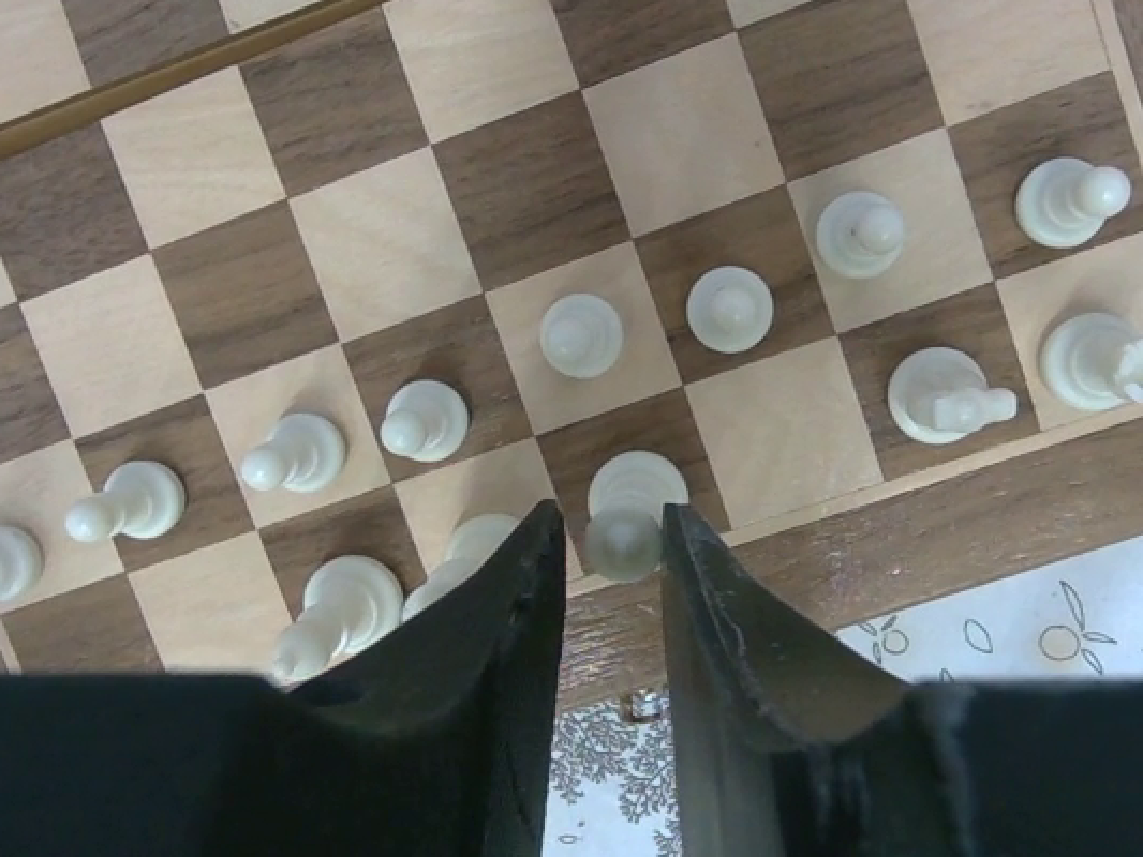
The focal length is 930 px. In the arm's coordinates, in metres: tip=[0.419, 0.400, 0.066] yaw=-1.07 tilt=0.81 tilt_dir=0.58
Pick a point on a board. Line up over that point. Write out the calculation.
Board: pixel (588, 125)
Spot straight below the gripper: (629, 494)
Gap right in the picture ≈ -0.007 m
Gap up in the picture ≈ 0.070 m
Picture right, in the arm's axes = (cos(yaw), sin(yaw)) = (cos(-1.07), sin(-1.07)) = (0.480, -0.877)
Picture up, in the arm's axes = (-sin(yaw), cos(yaw)) = (0.877, 0.480)
Move = gap right × picture right + gap up × picture up = -0.007 × (0.480, -0.877) + 0.070 × (0.877, 0.480) = (0.058, 0.040) m
Target = tip + move = (0.419, 0.400) + (0.058, 0.040) = (0.477, 0.440) m
Distance to move = √(0.058² + 0.040²) = 0.070 m
Lined up already (within 0.02 m)? 0.070 ≥ 0.02, so no
